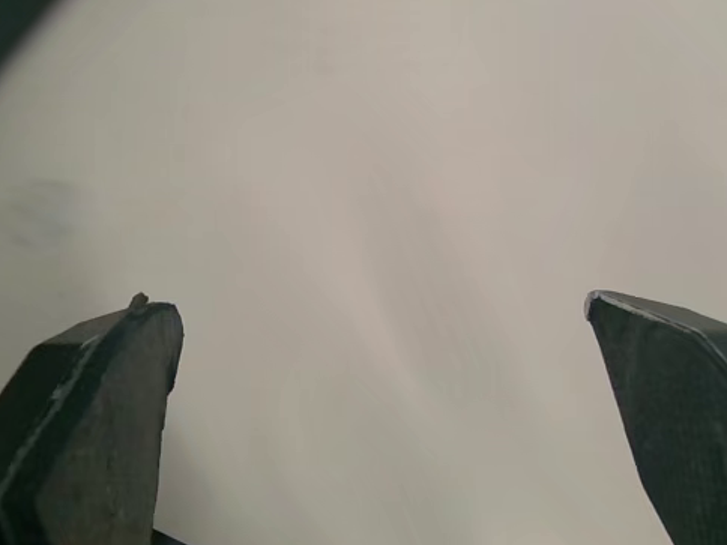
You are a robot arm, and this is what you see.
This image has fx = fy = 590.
Prompt: How much distance separates the camera from the spot at column 3, row 65, in m?
Response: Approx. 0.189 m

Prompt: Distance of the spot at column 681, row 533 relative to the spot at column 636, row 325, in m?
Response: Approx. 0.027 m

Prompt: Give me the direct distance from the spot at column 311, row 493 to the spot at column 370, row 484. Answer in m.
Response: Approx. 0.016 m

Prompt: is the spot at column 311, row 493 more distant from the lens than the spot at column 636, row 325
Response: Yep

Prompt: How much distance separates the camera from the spot at column 39, row 424, in m?
Response: Approx. 0.057 m

Prompt: Length of the straight line joining the spot at column 3, row 65 and the spot at column 63, row 389, in m?
Response: Approx. 0.175 m

Prompt: Checking: how far is the spot at column 681, row 533 from my camera right now, in m?
Response: Approx. 0.076 m

Prompt: Compute the depth of the spot at column 370, row 484 in camera coordinates. Answer in m.
Response: Approx. 0.160 m

